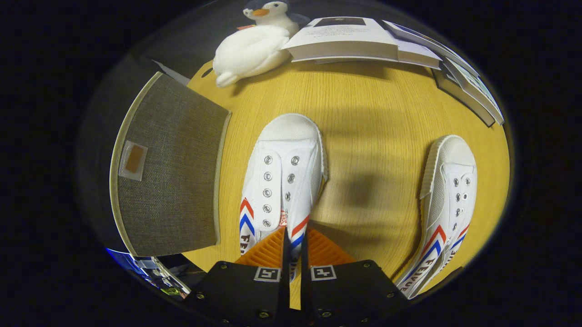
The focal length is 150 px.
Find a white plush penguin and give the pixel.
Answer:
(250, 47)

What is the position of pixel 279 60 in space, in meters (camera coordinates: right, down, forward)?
(-0.030, -0.223, 0.195)

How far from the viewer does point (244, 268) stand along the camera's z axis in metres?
0.07

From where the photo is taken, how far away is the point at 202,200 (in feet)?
0.62

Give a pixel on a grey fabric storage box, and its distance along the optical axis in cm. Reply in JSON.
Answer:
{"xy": [170, 168], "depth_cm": 13.7}

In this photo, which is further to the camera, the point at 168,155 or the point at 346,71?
the point at 346,71

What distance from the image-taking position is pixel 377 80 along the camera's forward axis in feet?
0.57

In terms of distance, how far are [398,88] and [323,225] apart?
26.3 centimetres

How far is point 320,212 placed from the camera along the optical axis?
17.5cm

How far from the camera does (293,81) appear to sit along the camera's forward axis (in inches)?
8.68

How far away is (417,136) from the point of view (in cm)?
14.6

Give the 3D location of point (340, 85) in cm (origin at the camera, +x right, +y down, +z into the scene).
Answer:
(7.0, -15.1, 19.2)

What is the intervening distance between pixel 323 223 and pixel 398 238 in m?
0.10

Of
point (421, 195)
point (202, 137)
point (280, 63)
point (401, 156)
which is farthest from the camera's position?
point (280, 63)

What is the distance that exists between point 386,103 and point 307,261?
232 millimetres

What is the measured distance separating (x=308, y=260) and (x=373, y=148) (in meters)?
0.16

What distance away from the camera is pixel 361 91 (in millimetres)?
180

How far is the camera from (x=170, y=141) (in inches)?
5.22

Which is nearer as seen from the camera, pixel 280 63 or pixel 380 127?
pixel 380 127

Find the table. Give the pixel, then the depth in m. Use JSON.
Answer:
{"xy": [373, 118], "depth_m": 0.170}
